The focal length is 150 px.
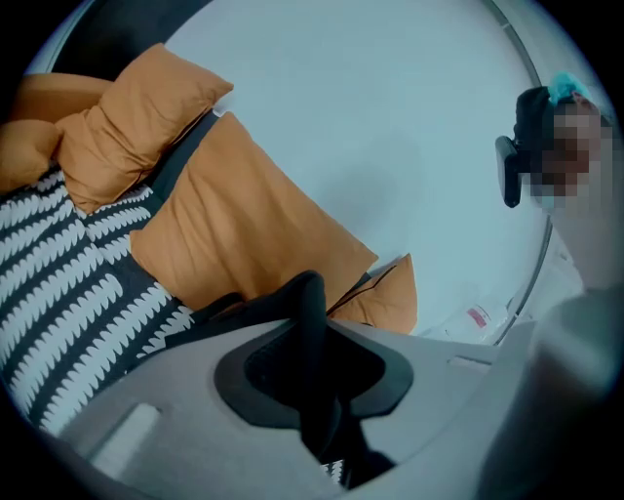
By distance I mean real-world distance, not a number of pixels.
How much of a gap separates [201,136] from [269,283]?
0.438 m

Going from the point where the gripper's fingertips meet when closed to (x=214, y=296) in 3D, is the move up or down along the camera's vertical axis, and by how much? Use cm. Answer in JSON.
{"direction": "down", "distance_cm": 4.3}

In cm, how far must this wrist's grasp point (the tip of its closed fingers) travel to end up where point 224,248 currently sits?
24.1

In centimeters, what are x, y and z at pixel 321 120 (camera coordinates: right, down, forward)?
(3.1, -38.8, 36.0)

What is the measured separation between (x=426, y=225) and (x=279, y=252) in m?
0.600

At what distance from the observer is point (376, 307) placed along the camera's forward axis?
0.482m

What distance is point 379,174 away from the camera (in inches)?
17.15

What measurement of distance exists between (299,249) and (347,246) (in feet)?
0.425

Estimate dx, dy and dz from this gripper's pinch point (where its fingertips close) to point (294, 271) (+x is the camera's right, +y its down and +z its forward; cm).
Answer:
(-4.2, -0.6, 20.0)

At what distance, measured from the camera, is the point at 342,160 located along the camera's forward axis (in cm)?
41.7

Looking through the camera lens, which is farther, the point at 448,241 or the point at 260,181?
the point at 448,241

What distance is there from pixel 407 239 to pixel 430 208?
0.529 feet

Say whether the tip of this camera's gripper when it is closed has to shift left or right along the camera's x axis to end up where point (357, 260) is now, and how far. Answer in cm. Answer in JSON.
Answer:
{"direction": "right", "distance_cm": 11.7}

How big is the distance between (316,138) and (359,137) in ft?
0.441

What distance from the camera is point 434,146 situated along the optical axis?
0.381 metres

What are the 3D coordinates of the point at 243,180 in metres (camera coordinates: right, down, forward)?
(-0.127, -0.131, 0.249)

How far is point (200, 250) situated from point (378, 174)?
54.2cm

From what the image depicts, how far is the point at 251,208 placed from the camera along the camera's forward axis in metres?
0.259

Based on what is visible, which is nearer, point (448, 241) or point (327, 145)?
point (327, 145)

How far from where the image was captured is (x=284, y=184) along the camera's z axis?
0.286 m

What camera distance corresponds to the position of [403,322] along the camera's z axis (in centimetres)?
53.2

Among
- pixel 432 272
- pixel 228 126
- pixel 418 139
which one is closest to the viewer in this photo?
pixel 228 126

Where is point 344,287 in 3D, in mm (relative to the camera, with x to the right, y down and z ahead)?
(96, 109, 410)

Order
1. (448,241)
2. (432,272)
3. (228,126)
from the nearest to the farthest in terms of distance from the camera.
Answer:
(228,126) → (448,241) → (432,272)

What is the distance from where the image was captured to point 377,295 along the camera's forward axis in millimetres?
494

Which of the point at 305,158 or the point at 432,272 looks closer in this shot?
the point at 305,158

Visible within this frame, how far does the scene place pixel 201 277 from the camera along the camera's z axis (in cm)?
25.3
